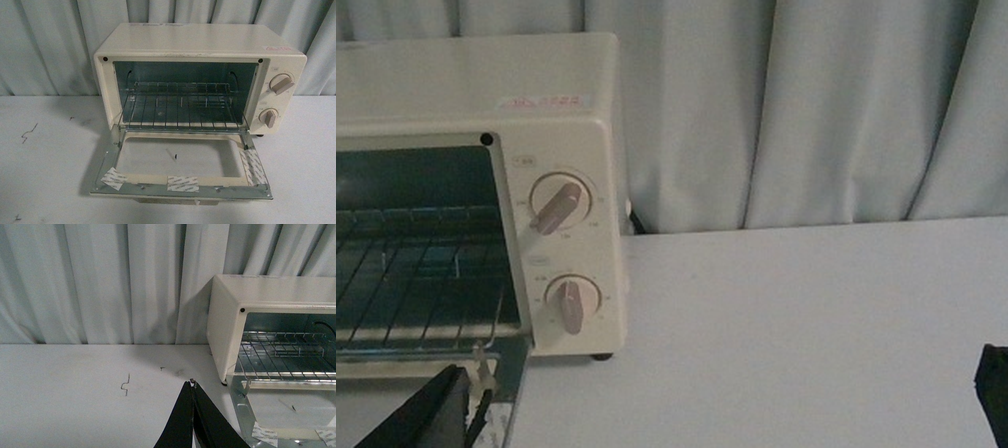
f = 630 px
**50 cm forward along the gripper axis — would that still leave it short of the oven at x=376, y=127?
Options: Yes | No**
No

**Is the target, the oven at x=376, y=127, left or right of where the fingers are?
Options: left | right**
left

